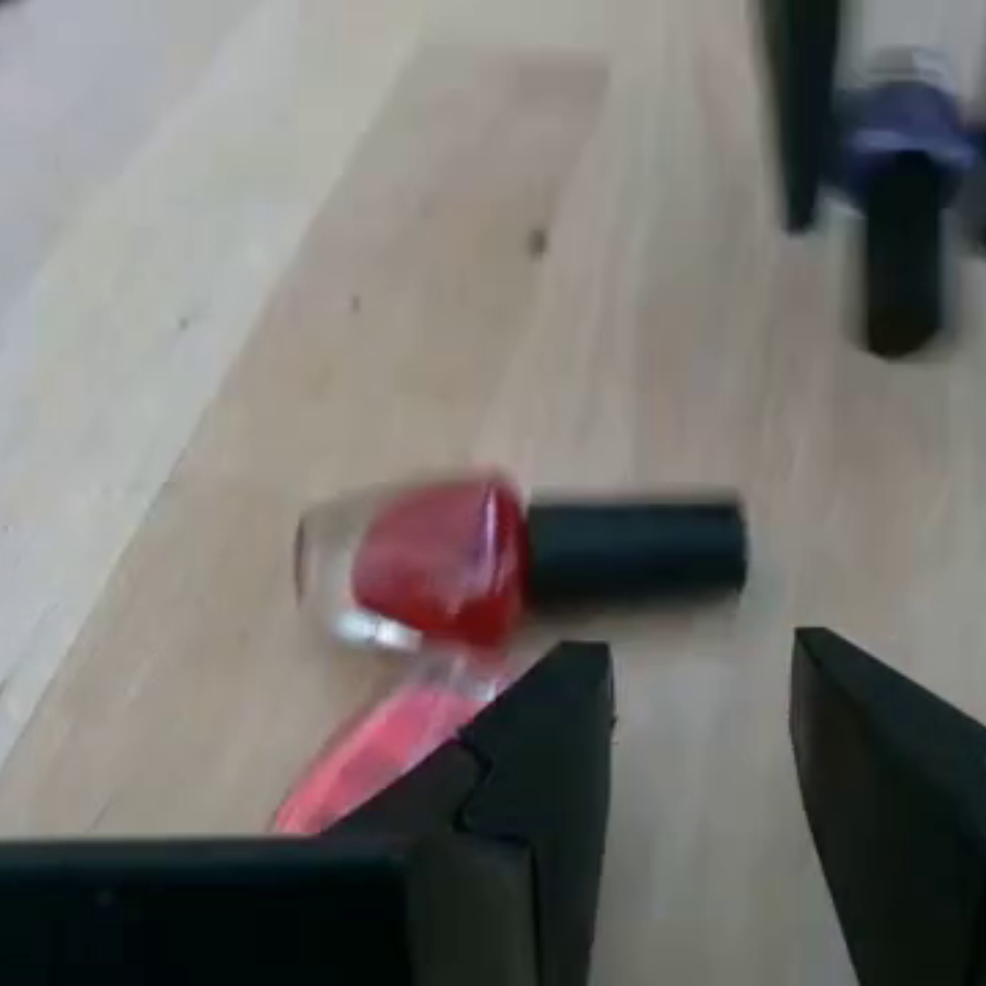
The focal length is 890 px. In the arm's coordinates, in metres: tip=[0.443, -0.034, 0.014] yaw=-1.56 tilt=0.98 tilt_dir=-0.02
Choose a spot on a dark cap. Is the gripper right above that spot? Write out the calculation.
Dark cap: at (614, 551)
Going straight down, the gripper lands at: (678, 717)
Gap right in the picture ~ -0.009 m
Gap up in the picture ~ 0.020 m
Picture right, in the arm's axes = (cos(yaw), sin(yaw)) = (cos(-1.56), sin(-1.56)) = (0.011, -1.000)
Picture up, in the arm's axes = (-sin(yaw), cos(yaw)) = (1.000, 0.011)
Move = gap right * picture right + gap up * picture up = -0.009 * (0.011, -1.000) + 0.020 * (1.000, 0.011) = (0.020, 0.009) m
Goal = tip + move = (0.443, -0.034) + (0.020, 0.009) = (0.463, -0.025) m
Distance to move = sqrt(0.020**2 + 0.009**2) = 0.022 m
Lined up (within 0.02 m)? 0.022 >= 0.02, so no
